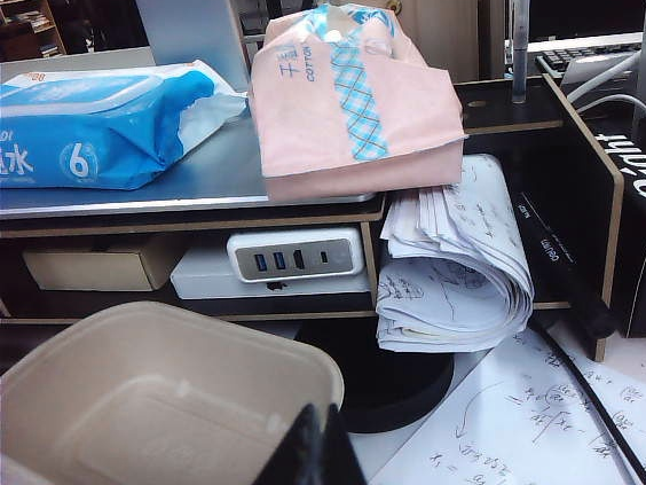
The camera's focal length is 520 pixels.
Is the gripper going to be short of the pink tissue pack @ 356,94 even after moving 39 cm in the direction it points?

no

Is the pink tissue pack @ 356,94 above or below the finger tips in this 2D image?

above

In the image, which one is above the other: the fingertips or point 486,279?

point 486,279

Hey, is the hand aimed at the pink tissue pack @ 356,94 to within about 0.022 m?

yes

